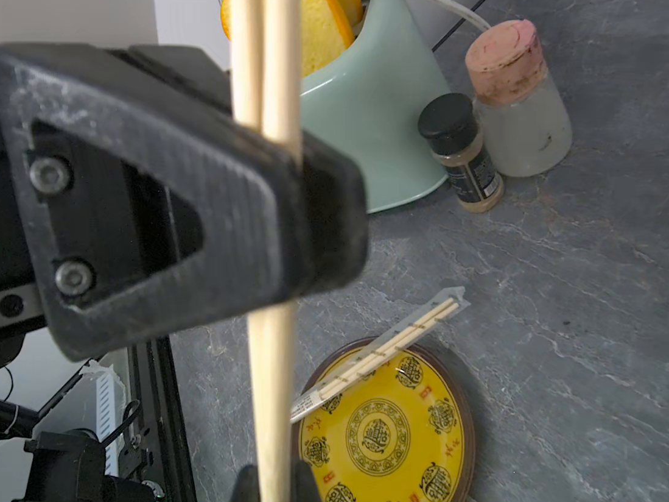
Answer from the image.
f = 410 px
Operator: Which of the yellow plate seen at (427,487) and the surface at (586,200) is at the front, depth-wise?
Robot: yellow plate seen at (427,487)
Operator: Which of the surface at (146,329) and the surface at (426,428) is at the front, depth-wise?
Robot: surface at (146,329)
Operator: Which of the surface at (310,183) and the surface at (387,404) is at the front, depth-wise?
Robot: surface at (310,183)
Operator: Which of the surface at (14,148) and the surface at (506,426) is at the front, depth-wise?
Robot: surface at (14,148)
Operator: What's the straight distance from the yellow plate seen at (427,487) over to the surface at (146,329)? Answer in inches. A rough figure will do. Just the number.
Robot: 11
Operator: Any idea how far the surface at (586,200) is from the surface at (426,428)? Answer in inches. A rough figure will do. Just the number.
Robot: 8
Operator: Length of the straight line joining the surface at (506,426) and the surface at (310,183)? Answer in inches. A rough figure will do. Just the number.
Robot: 12
